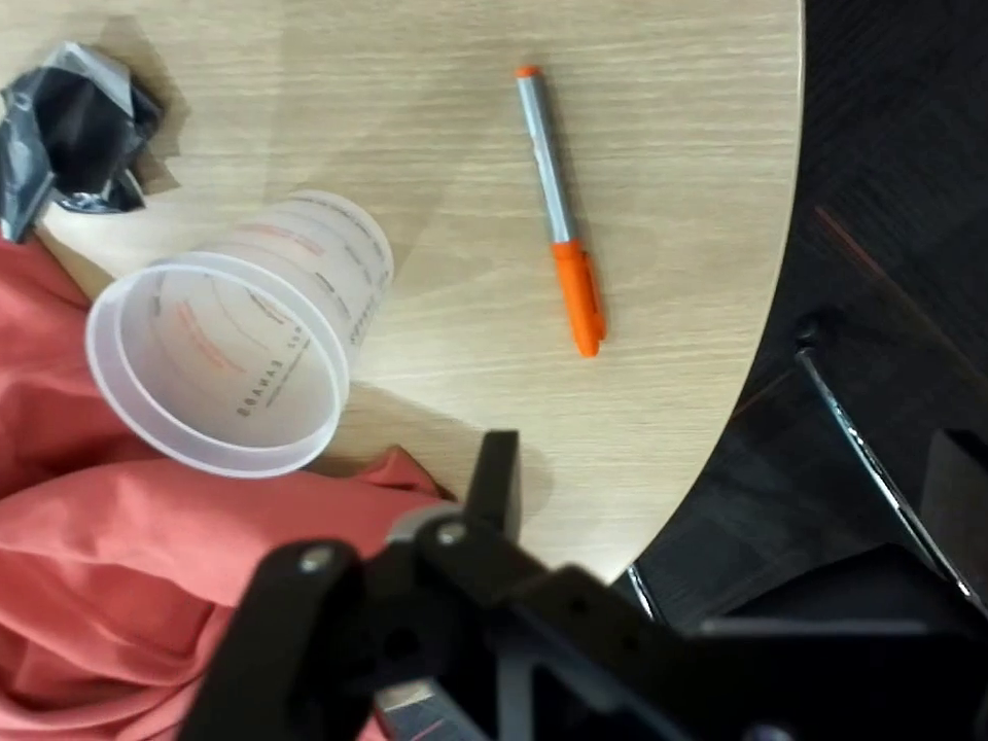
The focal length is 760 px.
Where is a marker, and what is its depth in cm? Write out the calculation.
Location: (570, 258)
Opposite edges: (525, 67), (595, 354)
Size in pixels = √((595 − 525)² + (354 − 67)²) = 295 px
Actual size ≈ 13.7 cm
Depth = focal length × actual size / size in pixels = 760 × 13.7 / 295 = 35.3 cm
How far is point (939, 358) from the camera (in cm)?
120.1
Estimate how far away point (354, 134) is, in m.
0.333
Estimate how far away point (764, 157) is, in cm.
32.9
